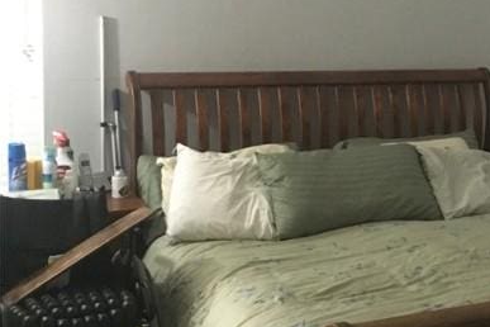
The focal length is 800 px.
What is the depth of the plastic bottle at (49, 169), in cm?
301.4
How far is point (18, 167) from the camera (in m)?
2.94
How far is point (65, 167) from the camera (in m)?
3.01
